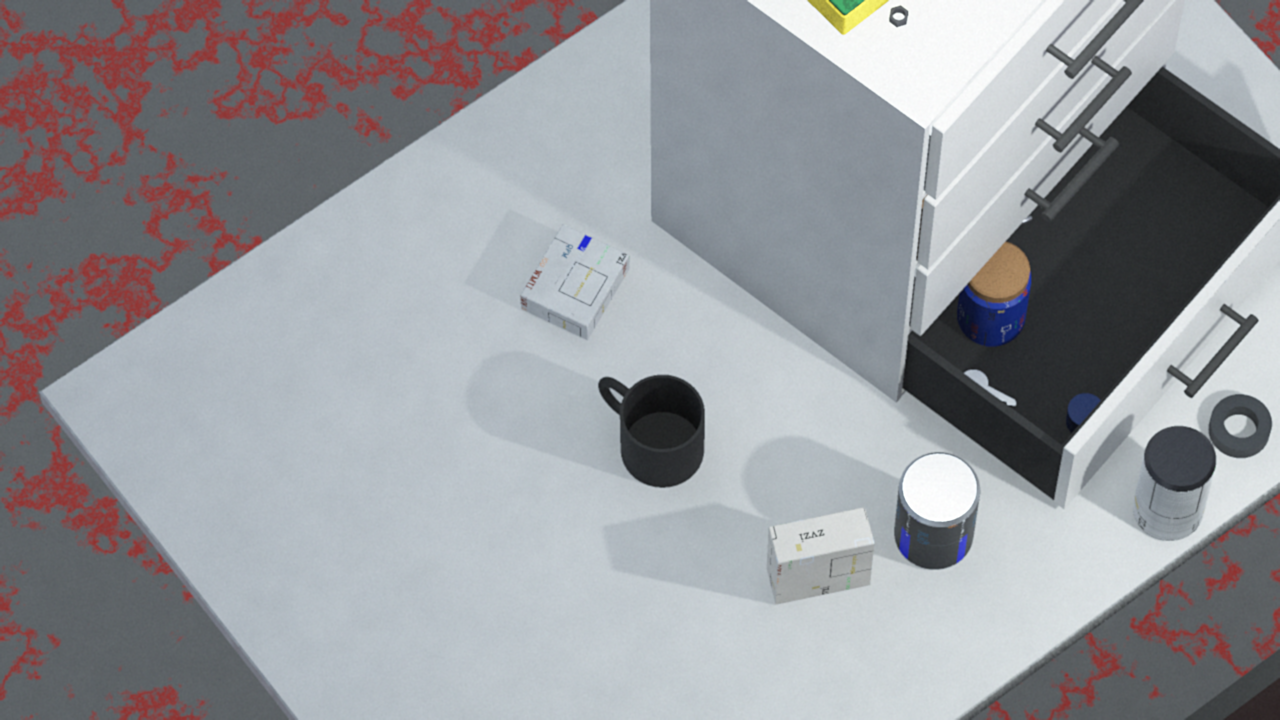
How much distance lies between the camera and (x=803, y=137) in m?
4.173

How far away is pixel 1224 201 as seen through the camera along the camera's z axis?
4.562 metres

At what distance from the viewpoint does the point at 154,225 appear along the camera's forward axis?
561.7cm

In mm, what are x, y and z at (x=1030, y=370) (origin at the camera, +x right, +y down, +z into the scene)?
(367, 10, 4487)

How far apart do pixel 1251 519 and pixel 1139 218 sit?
38.39 inches

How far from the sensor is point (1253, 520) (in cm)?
544.9

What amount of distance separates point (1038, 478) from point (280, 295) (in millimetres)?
740

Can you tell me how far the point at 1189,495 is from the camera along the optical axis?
432.6cm

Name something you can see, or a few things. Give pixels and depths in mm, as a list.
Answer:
- box [575,282]: 4505 mm
- can [936,510]: 4318 mm

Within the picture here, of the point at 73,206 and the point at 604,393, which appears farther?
the point at 73,206

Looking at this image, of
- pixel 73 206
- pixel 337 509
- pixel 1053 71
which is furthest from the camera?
pixel 73 206

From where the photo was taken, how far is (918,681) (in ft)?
14.322

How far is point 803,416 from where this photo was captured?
176.35 inches

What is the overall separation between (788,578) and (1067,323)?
39.1 centimetres

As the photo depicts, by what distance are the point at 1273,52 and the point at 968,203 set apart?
5.223ft

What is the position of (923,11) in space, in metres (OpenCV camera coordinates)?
(0.240, -0.295, 4.035)

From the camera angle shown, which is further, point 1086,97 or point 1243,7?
point 1243,7

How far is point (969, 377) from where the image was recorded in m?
4.374
